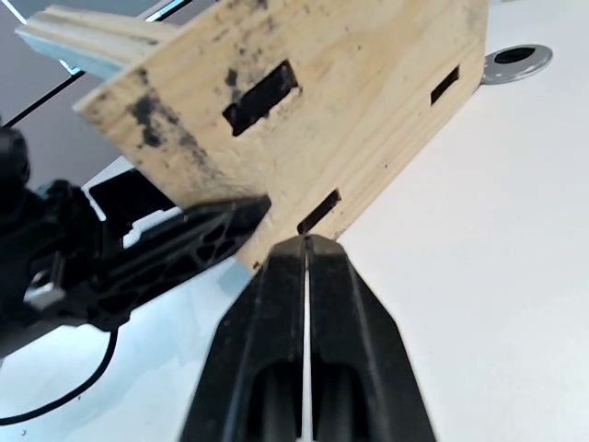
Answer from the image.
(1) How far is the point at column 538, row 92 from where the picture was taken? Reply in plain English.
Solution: The camera is separated from the point at column 538, row 92 by 20.0 cm.
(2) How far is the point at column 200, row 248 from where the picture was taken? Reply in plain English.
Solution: The camera is separated from the point at column 200, row 248 by 12.7 cm.
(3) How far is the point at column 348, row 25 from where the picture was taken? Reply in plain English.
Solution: The camera is separated from the point at column 348, row 25 by 13.1 cm.
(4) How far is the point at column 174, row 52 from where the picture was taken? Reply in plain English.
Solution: The camera is separated from the point at column 174, row 52 by 9.5 cm.
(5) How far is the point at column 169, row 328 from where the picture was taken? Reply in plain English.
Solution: The camera is separated from the point at column 169, row 328 by 21.4 cm.
